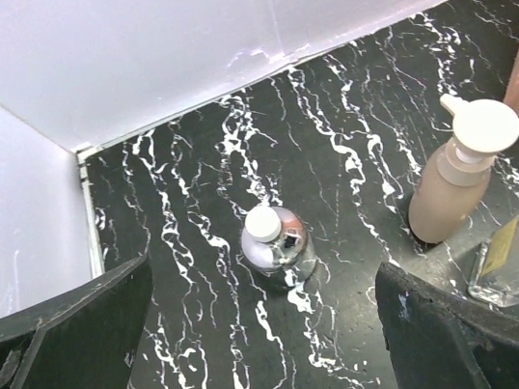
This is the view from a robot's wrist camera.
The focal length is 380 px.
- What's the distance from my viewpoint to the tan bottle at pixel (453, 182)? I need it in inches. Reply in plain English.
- The tan bottle at pixel (453, 182) appears at a camera distance of 13.7 inches.
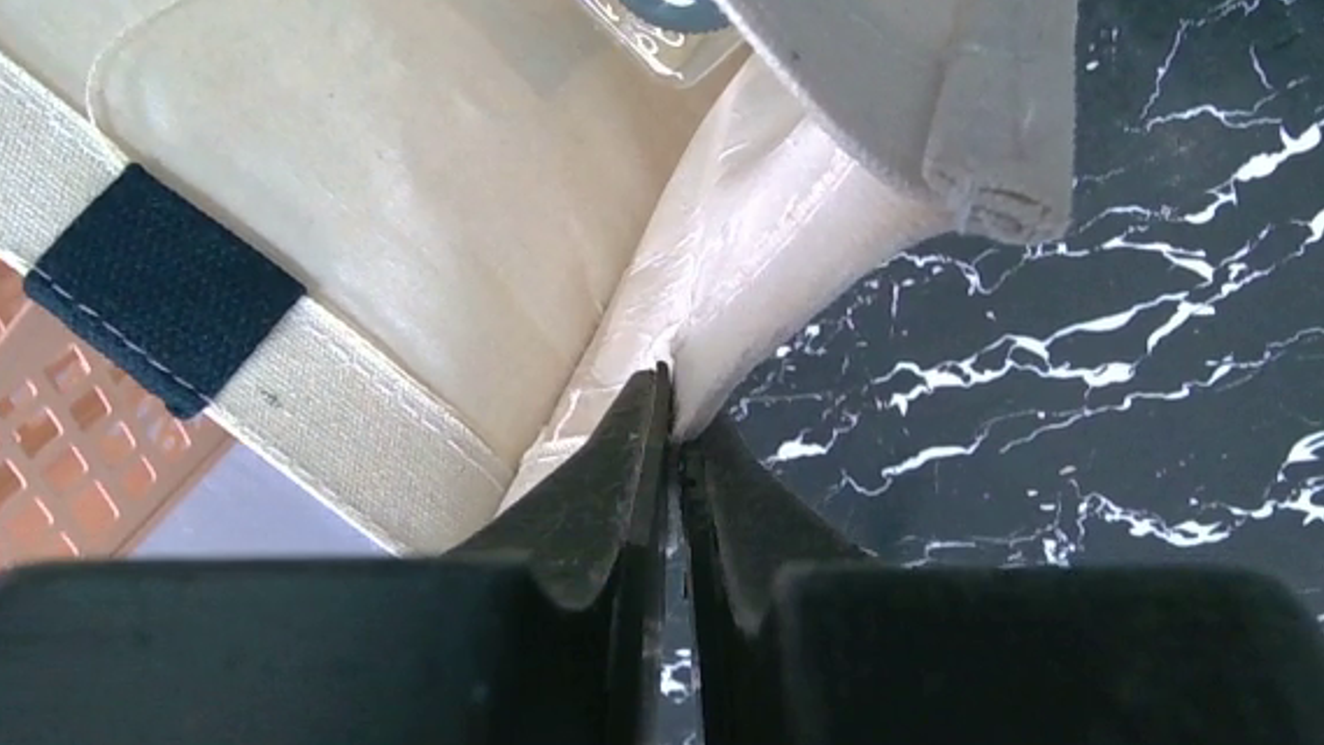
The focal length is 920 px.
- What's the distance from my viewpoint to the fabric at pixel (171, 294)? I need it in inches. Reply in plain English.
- The fabric at pixel (171, 294) appears at a camera distance of 6.5 inches.
